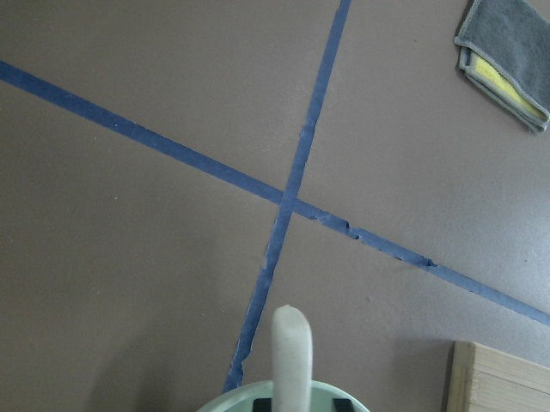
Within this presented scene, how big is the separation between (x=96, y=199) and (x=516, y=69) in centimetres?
39.0

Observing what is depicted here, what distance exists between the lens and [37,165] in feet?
0.676

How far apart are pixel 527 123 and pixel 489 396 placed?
263mm

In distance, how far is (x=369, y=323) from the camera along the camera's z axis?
276 mm

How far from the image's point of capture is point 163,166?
0.767ft

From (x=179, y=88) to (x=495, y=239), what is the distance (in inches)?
11.36

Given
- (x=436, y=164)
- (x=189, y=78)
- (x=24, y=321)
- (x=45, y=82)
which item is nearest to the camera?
(x=24, y=321)

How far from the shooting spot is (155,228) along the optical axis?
8.89 inches

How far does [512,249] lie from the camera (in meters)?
0.355

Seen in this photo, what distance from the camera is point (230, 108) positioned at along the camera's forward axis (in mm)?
259

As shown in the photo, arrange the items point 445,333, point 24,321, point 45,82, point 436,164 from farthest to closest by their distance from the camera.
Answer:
point 436,164 > point 445,333 > point 45,82 > point 24,321

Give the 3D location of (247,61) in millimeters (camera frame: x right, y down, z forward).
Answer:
(-19, -100, 271)

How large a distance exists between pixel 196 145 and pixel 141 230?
0.061m

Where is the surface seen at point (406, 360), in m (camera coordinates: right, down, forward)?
(0.093, 0.109, 0.284)

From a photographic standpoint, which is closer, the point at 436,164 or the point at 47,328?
the point at 47,328

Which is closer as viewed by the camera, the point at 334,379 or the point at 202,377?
the point at 202,377

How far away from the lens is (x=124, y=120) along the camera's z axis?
9.00 inches

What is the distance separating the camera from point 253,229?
0.251 meters

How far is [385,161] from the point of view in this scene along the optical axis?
30.8cm

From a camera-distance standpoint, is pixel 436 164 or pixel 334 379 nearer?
pixel 334 379

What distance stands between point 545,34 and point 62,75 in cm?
45.9

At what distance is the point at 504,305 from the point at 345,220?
0.561 feet

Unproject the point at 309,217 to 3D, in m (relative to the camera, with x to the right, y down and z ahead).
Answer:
(0.023, 0.006, 0.270)
